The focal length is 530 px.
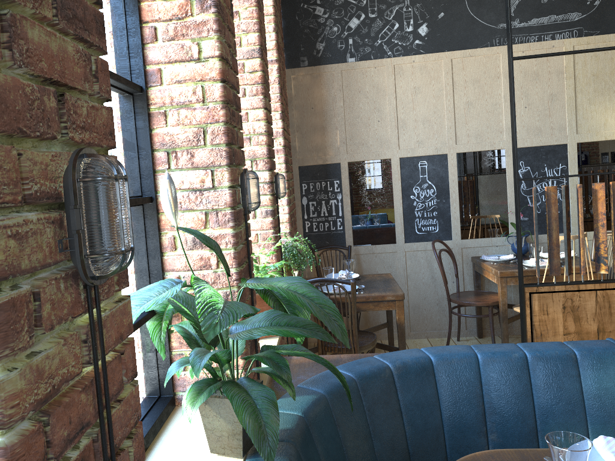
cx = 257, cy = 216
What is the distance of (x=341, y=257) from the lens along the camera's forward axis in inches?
190

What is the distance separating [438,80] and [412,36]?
445 mm

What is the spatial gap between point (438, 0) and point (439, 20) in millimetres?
173

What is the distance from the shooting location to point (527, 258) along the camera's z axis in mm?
4365

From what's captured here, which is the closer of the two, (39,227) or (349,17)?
(39,227)

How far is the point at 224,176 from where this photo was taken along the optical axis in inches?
64.7

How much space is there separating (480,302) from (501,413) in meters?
2.39

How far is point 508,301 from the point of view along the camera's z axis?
4.68 metres

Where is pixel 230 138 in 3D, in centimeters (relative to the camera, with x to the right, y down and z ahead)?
(-8, -24, 166)

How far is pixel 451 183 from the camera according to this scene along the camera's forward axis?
4.66 metres

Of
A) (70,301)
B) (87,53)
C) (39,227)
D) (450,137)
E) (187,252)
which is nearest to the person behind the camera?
(39,227)

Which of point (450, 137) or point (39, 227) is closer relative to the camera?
point (39, 227)

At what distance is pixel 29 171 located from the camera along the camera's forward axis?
1.69ft

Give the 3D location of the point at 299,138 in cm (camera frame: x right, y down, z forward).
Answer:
(39, -71, 480)

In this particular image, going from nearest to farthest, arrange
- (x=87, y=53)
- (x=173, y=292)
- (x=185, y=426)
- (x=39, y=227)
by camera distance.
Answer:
1. (x=39, y=227)
2. (x=87, y=53)
3. (x=173, y=292)
4. (x=185, y=426)

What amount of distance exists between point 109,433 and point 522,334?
2.92 m

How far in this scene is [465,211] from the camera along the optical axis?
4.67 meters

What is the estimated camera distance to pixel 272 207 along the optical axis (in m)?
2.86

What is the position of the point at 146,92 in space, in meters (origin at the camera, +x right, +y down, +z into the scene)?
(-0.35, -0.39, 1.65)

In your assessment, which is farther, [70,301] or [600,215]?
[600,215]

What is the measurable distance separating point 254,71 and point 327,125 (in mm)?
2057

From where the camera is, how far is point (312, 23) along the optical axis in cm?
473

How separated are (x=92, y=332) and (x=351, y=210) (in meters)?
4.32
